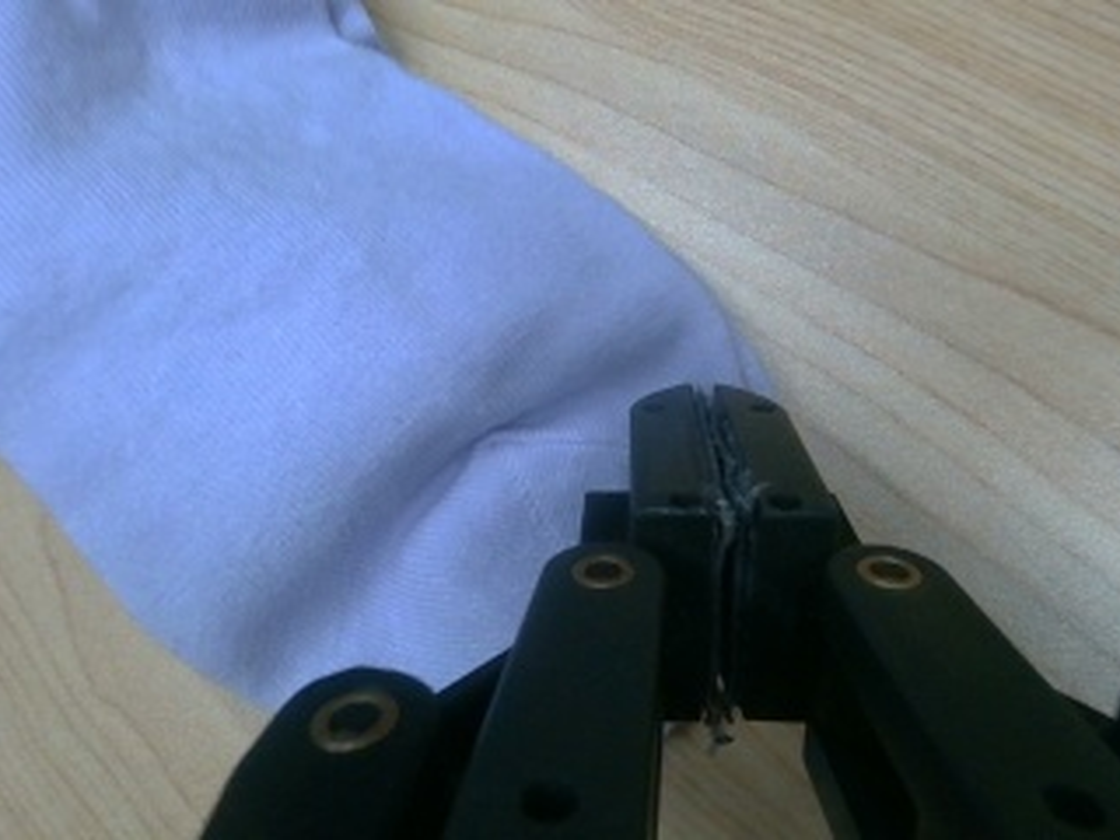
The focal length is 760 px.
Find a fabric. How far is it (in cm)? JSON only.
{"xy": [320, 323], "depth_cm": 11.7}
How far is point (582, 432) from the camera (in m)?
0.105
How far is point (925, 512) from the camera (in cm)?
11.0
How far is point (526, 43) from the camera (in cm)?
14.4
